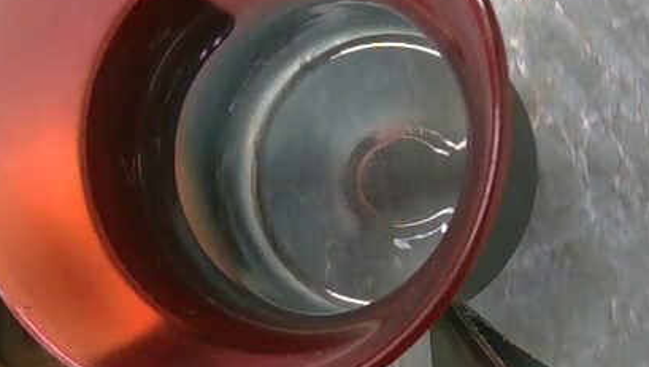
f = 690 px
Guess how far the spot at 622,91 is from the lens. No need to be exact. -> It's roughly 194 mm from the lens.
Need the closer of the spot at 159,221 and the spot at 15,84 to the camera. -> The spot at 15,84.
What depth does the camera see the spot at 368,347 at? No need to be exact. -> Maybe 87 mm.
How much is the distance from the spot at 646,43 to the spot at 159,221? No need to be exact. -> 146 mm or so.
